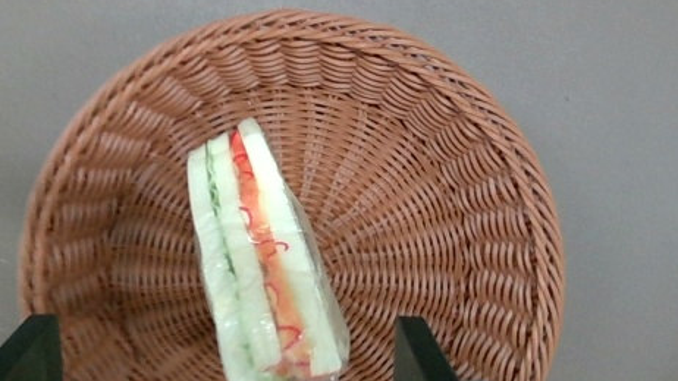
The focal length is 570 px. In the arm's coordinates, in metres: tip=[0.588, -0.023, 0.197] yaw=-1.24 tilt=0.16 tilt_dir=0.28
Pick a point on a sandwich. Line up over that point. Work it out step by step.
Sandwich: pixel (259, 276)
Where the gripper would land: (245, 253)
Offset right in the image ≈ 0.006 m
Offset up in the image ≈ -0.010 m
Image right, in the arm's axes = (cos(yaw), sin(yaw)) = (cos(-1.24), sin(-1.24)) = (0.325, -0.946)
Image up, in the arm's axes = (-sin(yaw), cos(yaw)) = (0.946, 0.325)
Move = offset right × image right + offset up × image up = 0.006 × (0.325, -0.946) + (-0.010) × (0.946, 0.325) = (-0.008, -0.009) m
New position = tip + move = (0.588, -0.023) + (-0.008, -0.009) = (0.580, -0.032) m
Distance to move = √((-0.008)² + (-0.009)²) = 0.012 m
Lined up before moving (within 0.02 m)? 0.012 < 0.02, so yes
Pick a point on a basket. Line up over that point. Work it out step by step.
Basket: pixel (432, 180)
Where the gripper would land: (245, 253)
Offset right in the image ≈ 0.110 m
Offset up in the image ≈ 0.027 m
Image right, in the arm's axes = (cos(yaw), sin(yaw)) = (cos(-1.24), sin(-1.24)) = (0.325, -0.946)
Image up, in the arm's axes = (-sin(yaw), cos(yaw)) = (0.946, 0.325)
Move = offset right × image right + offset up × image up = 0.110 × (0.325, -0.946) + 0.027 × (0.946, 0.325) = (0.061, -0.095) m
New position = tip + move = (0.588, -0.023) + (0.061, -0.095) = (0.649, -0.118) m
Distance to move = √(0.061² + (-0.095)²) = 0.113 m
Lined up before moving (within 0.02 m)? 0.113 ≥ 0.02, so no
